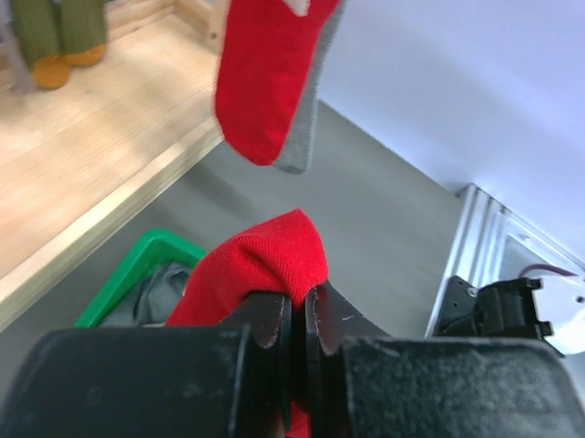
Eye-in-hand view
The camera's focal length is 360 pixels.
Q1. Find the distance between the spot at (4, 104) and the camera.
1) 8 inches
2) 4 inches
3) 33 inches
4) 16 inches
A1. 4

Q2. Between the spot at (281, 292) and the spot at (239, 168), which is nearer the lens?
1) the spot at (239, 168)
2) the spot at (281, 292)
A2. 2

Q3. Straight-line distance, the spot at (184, 126) to the spot at (69, 36)?
1) 6 inches
2) 4 inches
A3. 1

